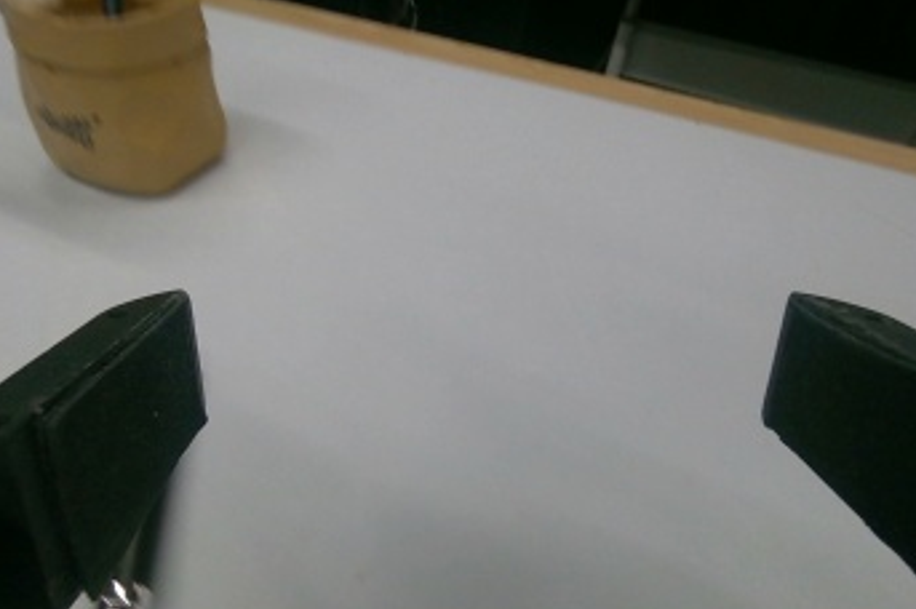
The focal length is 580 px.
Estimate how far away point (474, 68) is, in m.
0.442
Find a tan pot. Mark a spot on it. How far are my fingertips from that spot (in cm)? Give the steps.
Where the fingertips would meet: pixel (479, 330), depth ≈ 11.2 cm
Tan pot: pixel (116, 73), depth ≈ 22.3 cm
Forward = object depth - fingertip depth = 22.3 - 11.2 = 11.1 cm
Right of the fingertips ≈ -13.2 cm
Down from the fingertips ≈ -9.3 cm
Total distance = √(forward² + right² + down²) = √(11.1² + (-13.2)² + (-9.3)²) = 19.6 cm
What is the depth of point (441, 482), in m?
0.168
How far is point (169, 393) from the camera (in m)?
0.081
